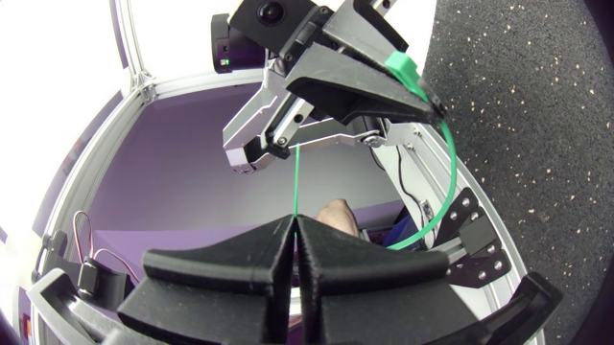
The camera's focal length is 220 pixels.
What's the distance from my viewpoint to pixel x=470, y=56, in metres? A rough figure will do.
0.23 metres.
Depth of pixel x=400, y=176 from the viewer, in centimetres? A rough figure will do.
53 centimetres.
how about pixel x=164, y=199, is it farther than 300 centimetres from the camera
No.
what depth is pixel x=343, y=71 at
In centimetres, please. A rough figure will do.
8 centimetres.
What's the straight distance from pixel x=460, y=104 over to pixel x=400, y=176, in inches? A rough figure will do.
11 inches.
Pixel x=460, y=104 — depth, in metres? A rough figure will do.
0.28 metres.
